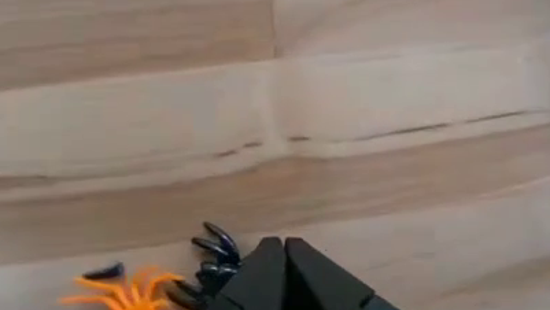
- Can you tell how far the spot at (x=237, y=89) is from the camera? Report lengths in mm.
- 117 mm, roughly.
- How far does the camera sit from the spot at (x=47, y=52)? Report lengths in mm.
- I'd estimate 111 mm.
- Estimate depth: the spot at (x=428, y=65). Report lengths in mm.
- The spot at (x=428, y=65) sits about 124 mm away.
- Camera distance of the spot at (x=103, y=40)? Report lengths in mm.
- Depth: 113 mm.
